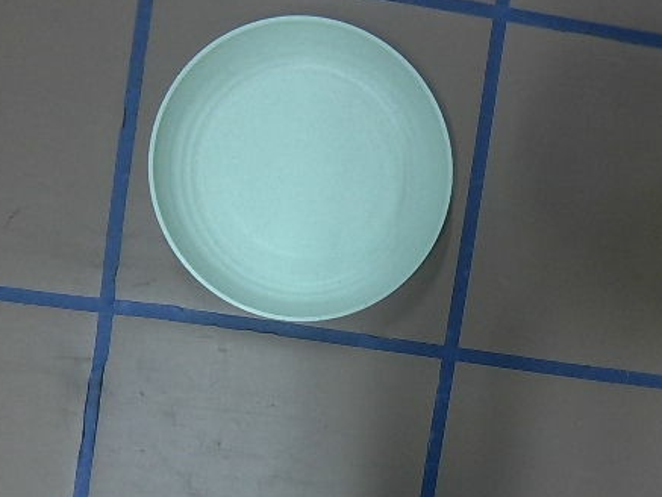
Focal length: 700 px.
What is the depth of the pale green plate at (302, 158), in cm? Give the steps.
Physical size ≈ 20.0 cm
Edge pixels: (301, 15), (301, 320)
Size in pixels = 320 − 15 = 305 px
Depth = focal length × physical size / size in pixels = 700 × 20.0 / 305 = 45.9 cm
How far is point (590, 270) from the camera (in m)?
0.501
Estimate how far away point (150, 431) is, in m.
0.492
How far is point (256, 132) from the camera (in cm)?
48.1
